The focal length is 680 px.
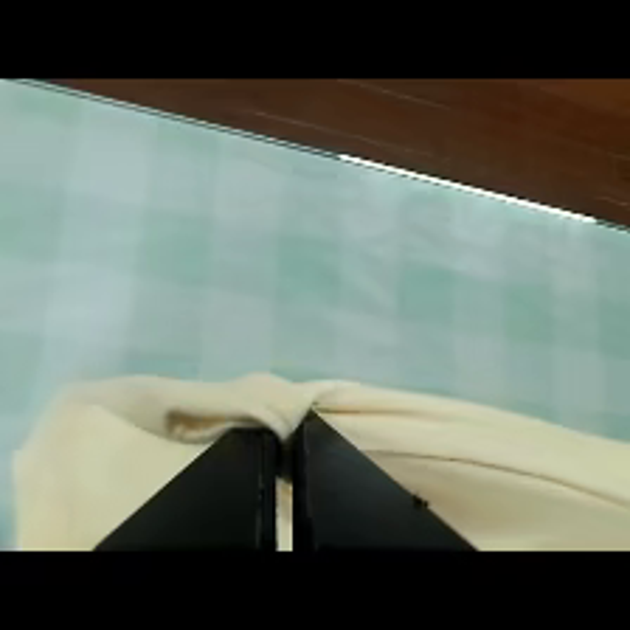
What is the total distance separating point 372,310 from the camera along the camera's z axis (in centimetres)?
38.5

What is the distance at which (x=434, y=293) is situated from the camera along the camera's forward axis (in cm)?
40.2

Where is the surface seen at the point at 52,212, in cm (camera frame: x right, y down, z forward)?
(-12.0, -5.7, 33.6)

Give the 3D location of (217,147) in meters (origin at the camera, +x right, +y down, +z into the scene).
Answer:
(-0.042, -0.099, 0.376)

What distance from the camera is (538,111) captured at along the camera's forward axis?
46.4cm

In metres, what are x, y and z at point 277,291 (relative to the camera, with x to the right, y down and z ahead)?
(-0.009, -0.019, 0.368)

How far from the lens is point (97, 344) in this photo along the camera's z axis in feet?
1.079

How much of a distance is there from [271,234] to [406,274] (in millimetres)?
85

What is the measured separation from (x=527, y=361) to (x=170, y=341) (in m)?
0.220

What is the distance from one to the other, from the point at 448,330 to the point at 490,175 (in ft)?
0.369

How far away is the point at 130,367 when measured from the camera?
0.333 meters

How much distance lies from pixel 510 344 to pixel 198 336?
0.194 m

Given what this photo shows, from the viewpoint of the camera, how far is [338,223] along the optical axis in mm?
390

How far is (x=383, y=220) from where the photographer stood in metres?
0.402

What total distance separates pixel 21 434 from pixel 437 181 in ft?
0.918

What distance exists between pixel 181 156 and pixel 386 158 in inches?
4.98

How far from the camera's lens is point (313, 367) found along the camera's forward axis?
36.6 cm

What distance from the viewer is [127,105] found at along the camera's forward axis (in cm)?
36.1
